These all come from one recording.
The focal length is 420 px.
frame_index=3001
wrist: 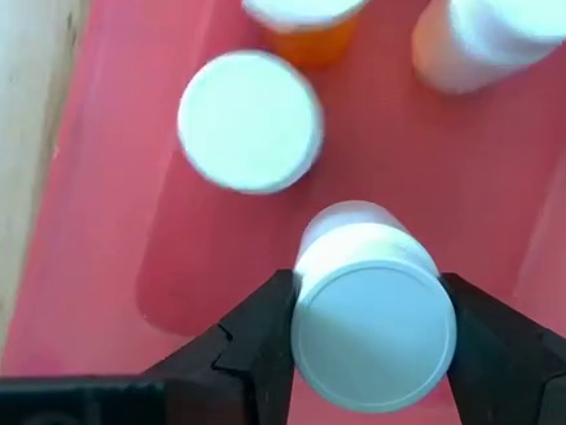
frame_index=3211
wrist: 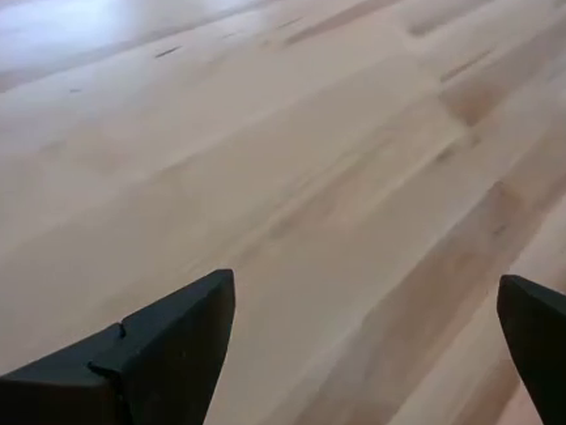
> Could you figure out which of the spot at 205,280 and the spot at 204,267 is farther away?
I think the spot at 204,267.
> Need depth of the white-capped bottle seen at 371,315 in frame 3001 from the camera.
3.4 in or so.
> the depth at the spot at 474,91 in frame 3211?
It's roughly 13.7 in from the lens.
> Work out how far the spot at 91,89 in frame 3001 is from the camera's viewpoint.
Its depth is about 7.6 in.
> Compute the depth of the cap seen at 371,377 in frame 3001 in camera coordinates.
Estimated at 3.5 in.
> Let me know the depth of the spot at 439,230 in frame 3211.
Maybe 10.6 in.
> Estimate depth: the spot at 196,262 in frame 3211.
9.0 in, roughly.
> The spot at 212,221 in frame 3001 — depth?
Looks like 7.7 in.
